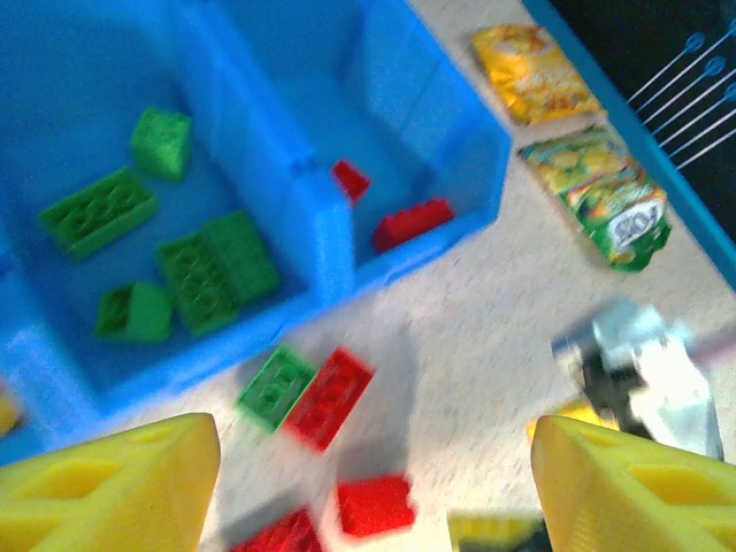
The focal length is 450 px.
- which object is farther from the fingertips, the blue tray at (292, 86) or the green brick at (93, 217)? just the name please.
- The blue tray
- one word, left or right: which side of the green brick at (93, 217) is the red lego at (374, 506) on in the picture?
- Right
- Would carrying the blue tray at (292, 86) to the red lego at (374, 506) move it farther from the camera or closer to the camera?
- Closer
- To drag the red lego at (374, 506) across to the blue tray at (292, 86), does it go up or down in the image?
- Up
